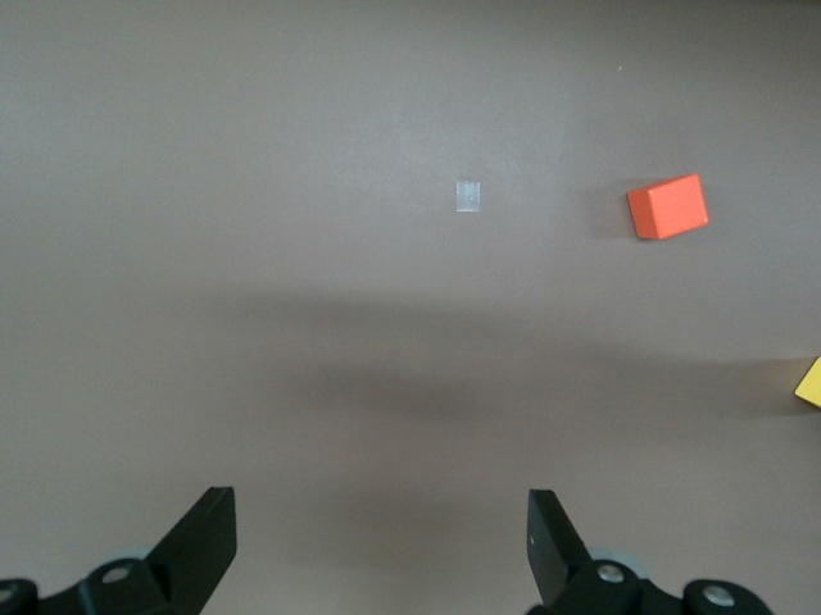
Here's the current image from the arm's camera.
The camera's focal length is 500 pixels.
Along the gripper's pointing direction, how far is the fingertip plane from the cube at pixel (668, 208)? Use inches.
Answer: about 12.4 in
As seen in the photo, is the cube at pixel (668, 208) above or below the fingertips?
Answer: above
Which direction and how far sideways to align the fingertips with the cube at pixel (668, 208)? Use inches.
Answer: 9.8 in to the right
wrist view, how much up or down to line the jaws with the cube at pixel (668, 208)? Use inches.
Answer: 5.3 in up
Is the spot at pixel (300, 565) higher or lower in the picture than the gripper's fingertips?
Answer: lower
